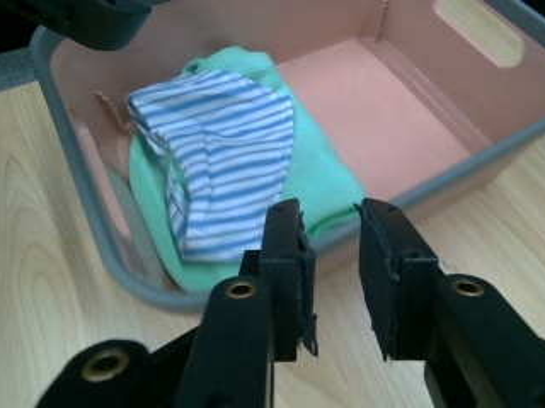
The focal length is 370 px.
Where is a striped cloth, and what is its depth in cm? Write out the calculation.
Pixel: (213, 119)
Endpoints: (167, 182), (291, 139)
Apparent size = √((291 − 167)² + (182 − 139)²) = 131 px
True size ≈ 8.4 cm
Depth = focal length × true size / apparent size = 370 × 8.4 / 131 = 23.7 cm
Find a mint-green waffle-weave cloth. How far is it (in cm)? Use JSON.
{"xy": [321, 182], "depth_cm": 22.9}
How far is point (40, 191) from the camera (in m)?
0.249
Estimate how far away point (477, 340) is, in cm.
5.7
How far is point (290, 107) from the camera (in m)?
0.259
